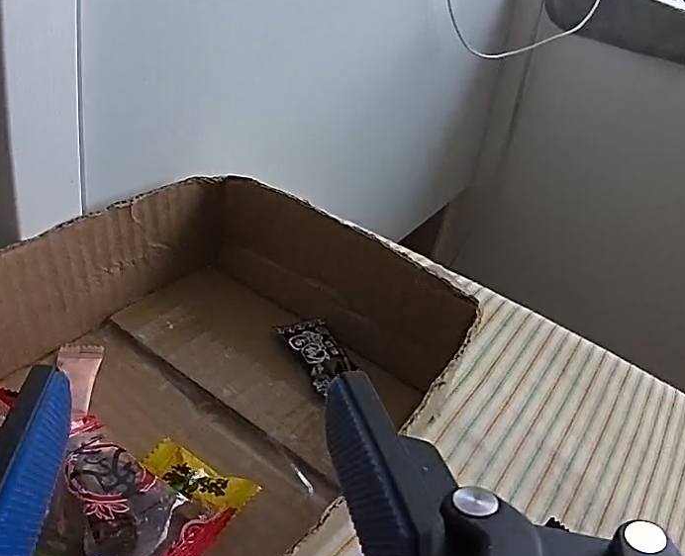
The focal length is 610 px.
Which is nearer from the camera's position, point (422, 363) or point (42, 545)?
point (42, 545)

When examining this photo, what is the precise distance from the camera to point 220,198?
0.317 m

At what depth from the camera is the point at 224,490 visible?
0.215 m

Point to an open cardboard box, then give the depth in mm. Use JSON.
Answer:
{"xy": [91, 246], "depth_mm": 264}

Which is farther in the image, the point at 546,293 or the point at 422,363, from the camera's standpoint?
the point at 546,293

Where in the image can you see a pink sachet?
(81,370)

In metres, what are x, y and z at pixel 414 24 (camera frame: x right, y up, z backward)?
(0.067, 0.205, -0.473)

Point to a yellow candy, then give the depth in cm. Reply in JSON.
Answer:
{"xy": [202, 484], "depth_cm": 21.5}

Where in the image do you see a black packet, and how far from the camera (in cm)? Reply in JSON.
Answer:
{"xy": [316, 350], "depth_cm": 28.4}

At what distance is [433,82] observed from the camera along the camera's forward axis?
55.7 centimetres

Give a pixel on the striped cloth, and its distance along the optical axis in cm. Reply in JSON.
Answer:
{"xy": [636, 395], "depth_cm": 32.3}

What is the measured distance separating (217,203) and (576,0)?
0.538 metres

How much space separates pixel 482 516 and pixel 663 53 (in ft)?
2.253

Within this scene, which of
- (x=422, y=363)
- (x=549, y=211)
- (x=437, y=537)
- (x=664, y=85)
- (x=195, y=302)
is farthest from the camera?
(x=549, y=211)

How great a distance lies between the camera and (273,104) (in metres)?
0.360

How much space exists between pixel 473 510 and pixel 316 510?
161mm

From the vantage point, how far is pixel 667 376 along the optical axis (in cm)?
72.7

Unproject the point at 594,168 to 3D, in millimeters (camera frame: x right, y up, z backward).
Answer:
(316, 124, -699)

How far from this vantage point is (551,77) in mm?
685

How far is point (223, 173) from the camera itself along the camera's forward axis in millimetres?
348

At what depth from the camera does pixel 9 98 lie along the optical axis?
0.195 meters

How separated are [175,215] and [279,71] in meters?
0.114
